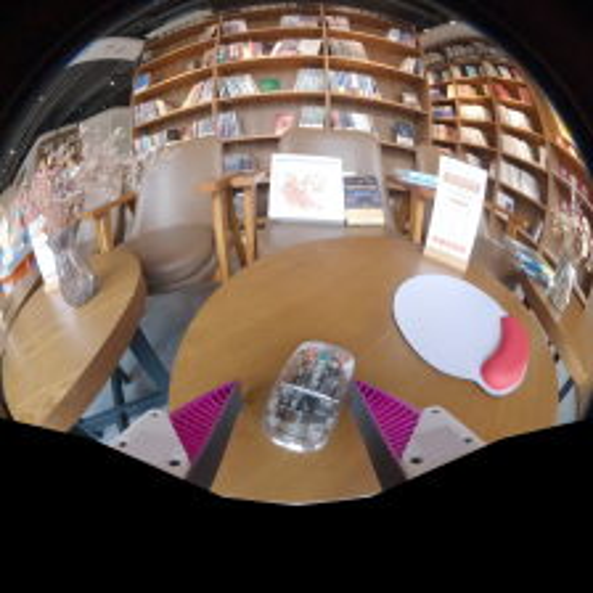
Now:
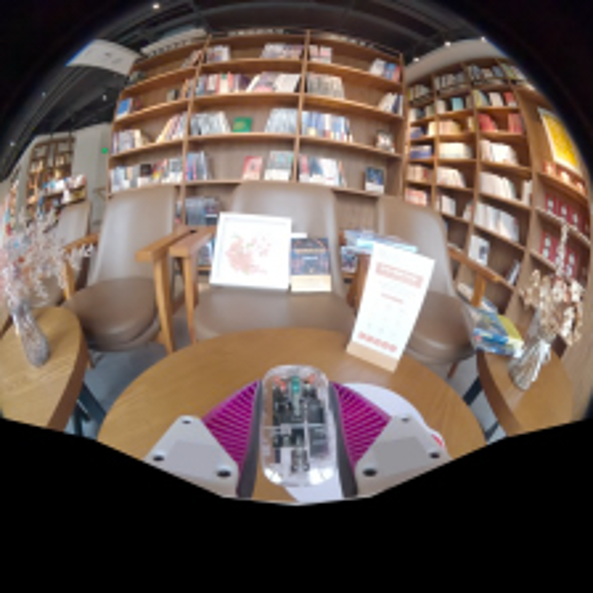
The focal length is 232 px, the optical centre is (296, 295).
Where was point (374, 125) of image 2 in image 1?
[398, 85]
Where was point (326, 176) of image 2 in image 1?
[359, 128]
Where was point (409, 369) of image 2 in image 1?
[476, 271]
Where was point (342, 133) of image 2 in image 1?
[370, 91]
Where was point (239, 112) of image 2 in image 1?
[265, 75]
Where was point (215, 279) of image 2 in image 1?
[273, 214]
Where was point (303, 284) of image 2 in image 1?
[358, 217]
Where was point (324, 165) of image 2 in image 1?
[356, 119]
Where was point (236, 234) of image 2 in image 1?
[290, 172]
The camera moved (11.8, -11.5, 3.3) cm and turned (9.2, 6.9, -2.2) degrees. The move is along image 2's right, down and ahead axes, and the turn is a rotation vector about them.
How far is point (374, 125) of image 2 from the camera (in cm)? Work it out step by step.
Same point in image 1: (398, 85)
Lens distortion: too large to triangulate
Depth by eye ≈ 161.5 cm
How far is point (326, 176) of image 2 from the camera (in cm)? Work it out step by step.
Same point in image 1: (359, 128)
Lens distortion: too large to triangulate
Depth by eye ≈ 161.7 cm
